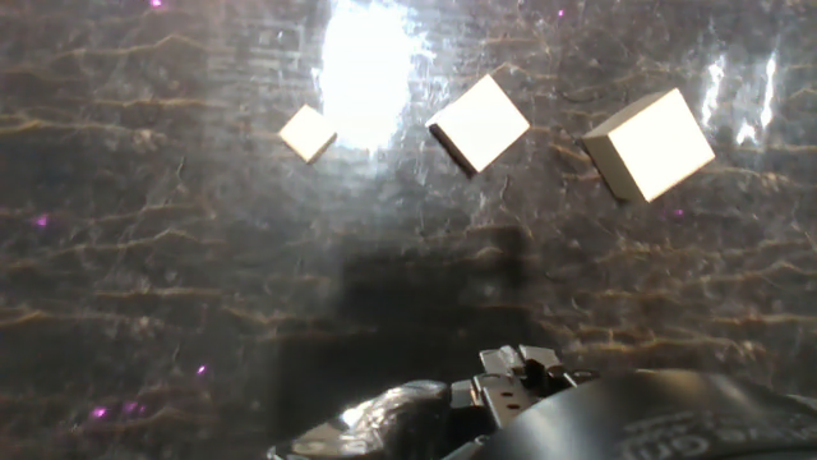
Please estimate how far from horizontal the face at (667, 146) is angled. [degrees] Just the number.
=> 1
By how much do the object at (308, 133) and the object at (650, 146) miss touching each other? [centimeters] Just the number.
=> 20
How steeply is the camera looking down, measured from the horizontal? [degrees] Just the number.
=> 82
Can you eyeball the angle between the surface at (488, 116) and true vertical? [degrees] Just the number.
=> 89
